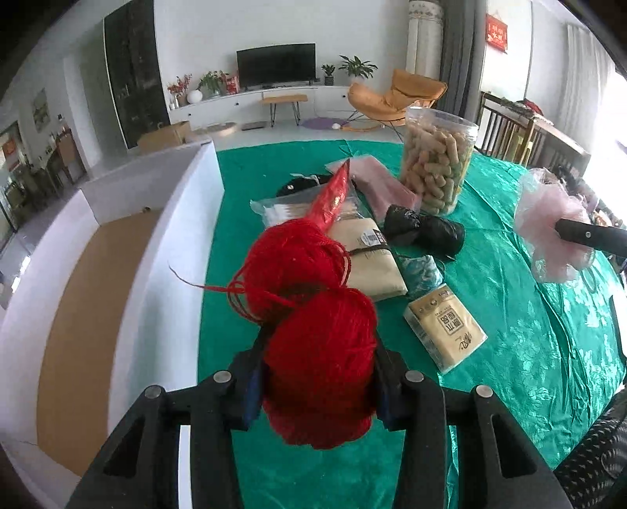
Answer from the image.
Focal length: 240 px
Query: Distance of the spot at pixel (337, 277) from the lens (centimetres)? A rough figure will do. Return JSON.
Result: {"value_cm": 11}
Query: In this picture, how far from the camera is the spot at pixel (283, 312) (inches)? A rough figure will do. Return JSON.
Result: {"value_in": 4}
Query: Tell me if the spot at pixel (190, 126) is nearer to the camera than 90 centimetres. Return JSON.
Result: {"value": false}
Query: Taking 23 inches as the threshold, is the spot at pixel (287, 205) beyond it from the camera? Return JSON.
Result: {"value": false}
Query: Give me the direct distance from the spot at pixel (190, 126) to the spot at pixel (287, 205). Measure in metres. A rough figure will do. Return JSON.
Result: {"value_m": 2.86}
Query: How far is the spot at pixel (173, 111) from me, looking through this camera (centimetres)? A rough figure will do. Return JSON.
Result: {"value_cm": 201}
